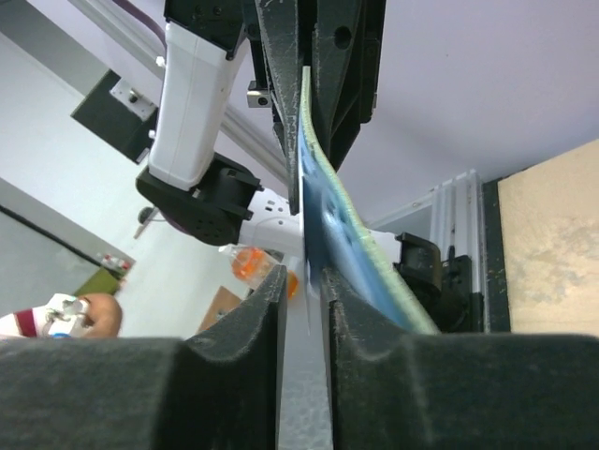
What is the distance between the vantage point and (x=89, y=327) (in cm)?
102.0

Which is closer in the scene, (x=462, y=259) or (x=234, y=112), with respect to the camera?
(x=462, y=259)

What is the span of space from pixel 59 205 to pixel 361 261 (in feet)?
9.197

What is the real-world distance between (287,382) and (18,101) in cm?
275.3

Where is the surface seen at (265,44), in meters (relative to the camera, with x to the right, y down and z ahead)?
(-0.019, -0.087, 0.171)

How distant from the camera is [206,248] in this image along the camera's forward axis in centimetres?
290.6

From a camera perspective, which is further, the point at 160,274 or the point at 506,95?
the point at 160,274

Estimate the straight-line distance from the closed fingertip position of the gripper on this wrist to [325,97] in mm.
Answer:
80

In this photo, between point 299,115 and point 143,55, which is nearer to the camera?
point 299,115

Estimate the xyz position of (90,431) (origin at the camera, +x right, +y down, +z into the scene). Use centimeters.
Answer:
(-1.8, 1.6, 3.0)

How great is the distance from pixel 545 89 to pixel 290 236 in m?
0.437

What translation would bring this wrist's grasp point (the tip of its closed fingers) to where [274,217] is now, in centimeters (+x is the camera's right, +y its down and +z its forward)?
(-3.6, -3.0, 29.1)

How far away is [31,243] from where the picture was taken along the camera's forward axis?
7.656ft

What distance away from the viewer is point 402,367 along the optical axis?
0.043 meters

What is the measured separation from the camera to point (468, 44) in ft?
1.706

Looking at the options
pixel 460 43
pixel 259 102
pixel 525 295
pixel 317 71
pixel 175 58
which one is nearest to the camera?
pixel 317 71

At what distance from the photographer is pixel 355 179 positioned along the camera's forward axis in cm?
77.4

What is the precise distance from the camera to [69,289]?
7.783ft

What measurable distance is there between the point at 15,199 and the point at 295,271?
2.278 metres

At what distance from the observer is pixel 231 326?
8.3cm

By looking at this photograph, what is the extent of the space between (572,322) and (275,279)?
0.431 m

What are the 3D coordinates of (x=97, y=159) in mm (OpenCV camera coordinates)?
(-1468, -494, 2572)

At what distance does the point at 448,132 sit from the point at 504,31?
0.570 ft

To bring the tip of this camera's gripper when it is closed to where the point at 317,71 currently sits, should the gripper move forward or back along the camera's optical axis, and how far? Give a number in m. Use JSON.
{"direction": "forward", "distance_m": 0.019}

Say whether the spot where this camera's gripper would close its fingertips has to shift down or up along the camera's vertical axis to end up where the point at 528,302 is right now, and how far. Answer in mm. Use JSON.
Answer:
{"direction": "down", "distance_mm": 76}

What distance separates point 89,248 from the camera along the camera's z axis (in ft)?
8.133

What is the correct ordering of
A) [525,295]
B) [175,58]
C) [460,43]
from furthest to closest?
[460,43] → [525,295] → [175,58]
